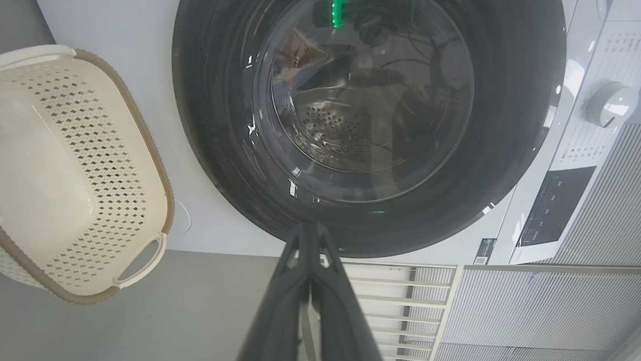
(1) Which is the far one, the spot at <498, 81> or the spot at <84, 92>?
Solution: the spot at <84, 92>
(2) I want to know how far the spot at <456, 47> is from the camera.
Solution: 30.8 cm
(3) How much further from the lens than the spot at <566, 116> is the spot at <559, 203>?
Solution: 6.6 cm
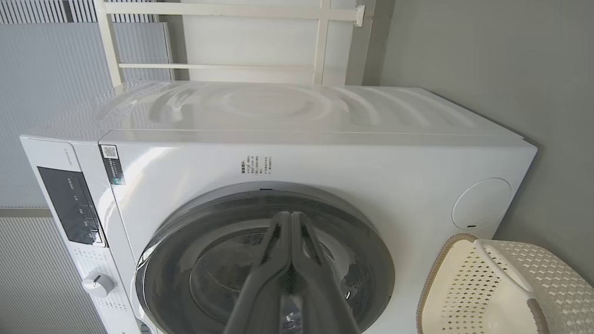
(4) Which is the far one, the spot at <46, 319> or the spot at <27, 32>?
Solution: the spot at <46, 319>
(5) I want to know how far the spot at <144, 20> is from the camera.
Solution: 85.9 cm
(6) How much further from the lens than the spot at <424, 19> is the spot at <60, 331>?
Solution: 64.6 cm
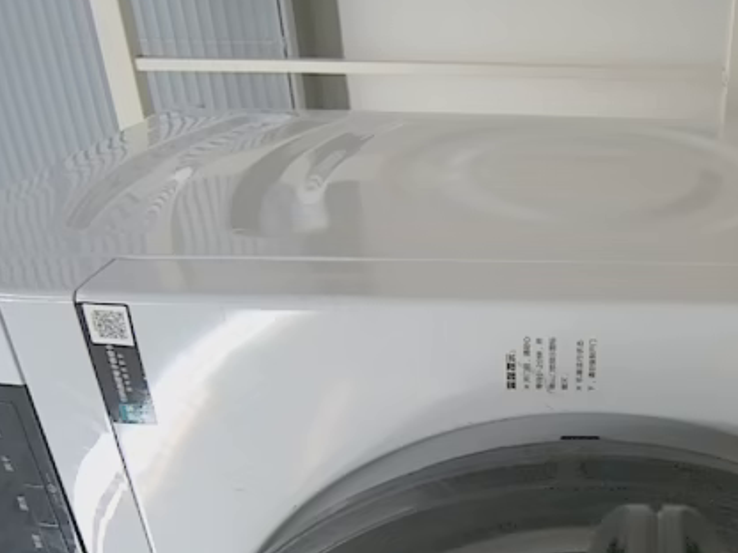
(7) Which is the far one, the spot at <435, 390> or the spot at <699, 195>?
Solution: the spot at <699, 195>
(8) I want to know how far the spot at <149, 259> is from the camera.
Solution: 46.4 cm
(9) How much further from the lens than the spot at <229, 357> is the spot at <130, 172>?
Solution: 14.5 cm
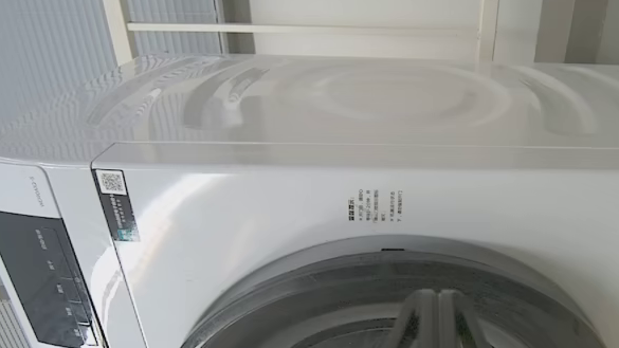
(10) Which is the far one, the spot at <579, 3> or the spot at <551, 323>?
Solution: the spot at <579, 3>
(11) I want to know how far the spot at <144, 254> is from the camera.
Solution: 45.2 cm
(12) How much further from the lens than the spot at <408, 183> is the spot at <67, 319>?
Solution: 10.9 cm
